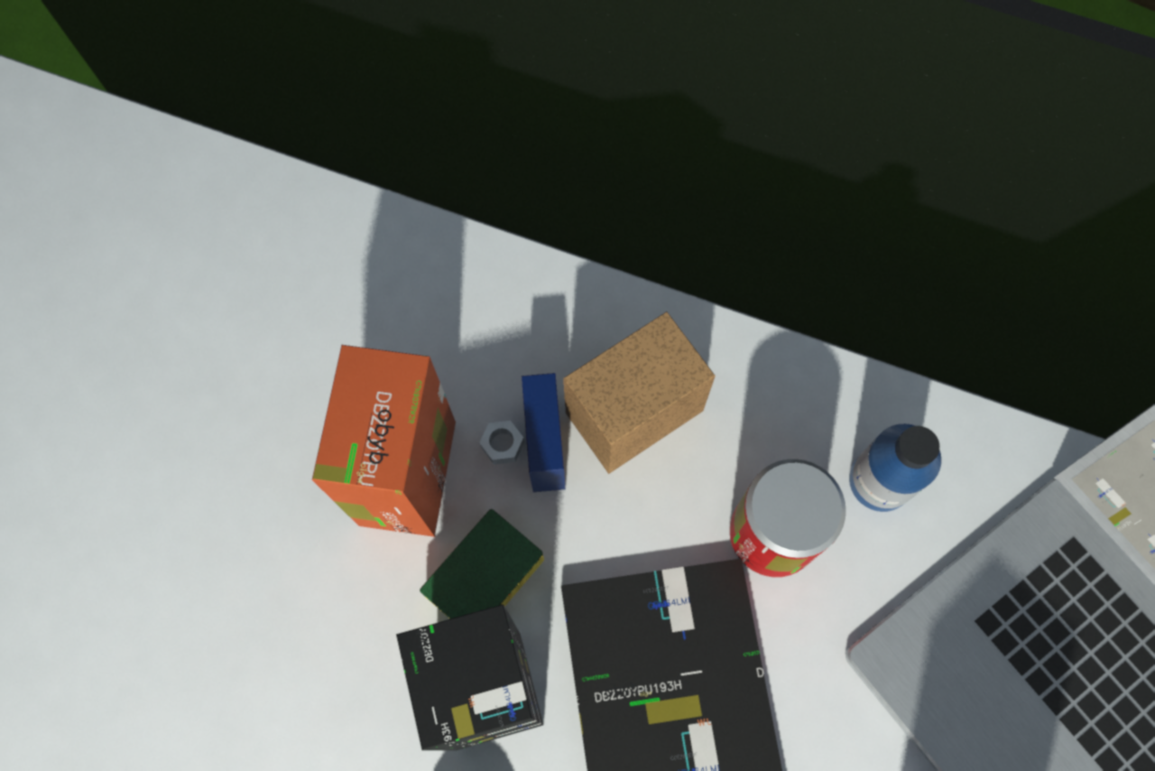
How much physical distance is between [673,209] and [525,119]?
0.229 m

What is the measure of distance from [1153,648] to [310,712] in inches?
26.34

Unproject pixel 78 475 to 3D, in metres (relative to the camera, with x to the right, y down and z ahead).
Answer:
(-0.422, 0.076, 0.961)

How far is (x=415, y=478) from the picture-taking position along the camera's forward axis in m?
0.818

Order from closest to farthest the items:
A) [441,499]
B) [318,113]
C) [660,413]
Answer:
1. [660,413]
2. [441,499]
3. [318,113]

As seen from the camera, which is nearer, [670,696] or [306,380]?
[670,696]

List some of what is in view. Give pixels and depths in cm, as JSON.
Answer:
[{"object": "box", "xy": [543, 432], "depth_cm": 89.5}]

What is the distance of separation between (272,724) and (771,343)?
519 mm

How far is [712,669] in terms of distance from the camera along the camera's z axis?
35.14 inches

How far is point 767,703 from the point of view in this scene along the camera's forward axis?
884mm

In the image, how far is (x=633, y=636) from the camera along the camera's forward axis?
0.901m

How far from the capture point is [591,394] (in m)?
0.876

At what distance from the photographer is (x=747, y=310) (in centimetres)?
170.8

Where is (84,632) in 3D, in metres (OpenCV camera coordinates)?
(-0.400, 0.200, 0.921)

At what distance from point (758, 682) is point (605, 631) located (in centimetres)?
12.5

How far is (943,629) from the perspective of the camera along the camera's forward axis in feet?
2.968

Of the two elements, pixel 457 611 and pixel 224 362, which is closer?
pixel 457 611

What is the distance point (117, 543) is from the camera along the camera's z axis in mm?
943
